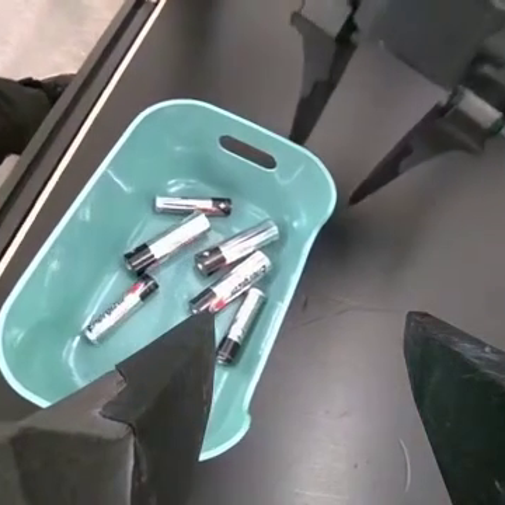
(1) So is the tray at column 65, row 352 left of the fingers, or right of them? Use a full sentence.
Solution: In this image, the tray at column 65, row 352 sits on the gripper's left.
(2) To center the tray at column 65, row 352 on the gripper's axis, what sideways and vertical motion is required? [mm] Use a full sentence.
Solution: The alignment correction needed for the tray at column 65, row 352 in the gripper's own frame is 103 mm left and 59 mm down.
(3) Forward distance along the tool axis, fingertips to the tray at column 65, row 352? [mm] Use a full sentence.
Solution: To be level with the tray at column 65, row 352, the gripper must still advance 83 mm.
